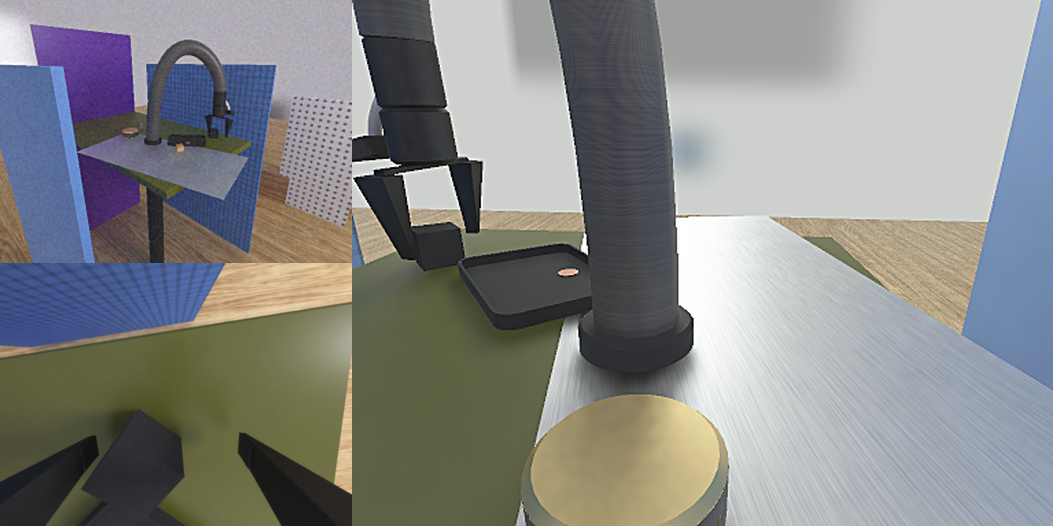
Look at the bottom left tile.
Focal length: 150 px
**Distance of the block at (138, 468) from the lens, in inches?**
Maybe 3.4 in.

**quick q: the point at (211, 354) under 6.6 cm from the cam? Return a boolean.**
False

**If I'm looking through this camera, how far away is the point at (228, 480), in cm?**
I'd say 14.4 cm.

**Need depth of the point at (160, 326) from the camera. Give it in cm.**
Approximately 92.1 cm.

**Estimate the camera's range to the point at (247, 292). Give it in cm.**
Looks like 88.5 cm.

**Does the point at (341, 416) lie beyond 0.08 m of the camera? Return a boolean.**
True

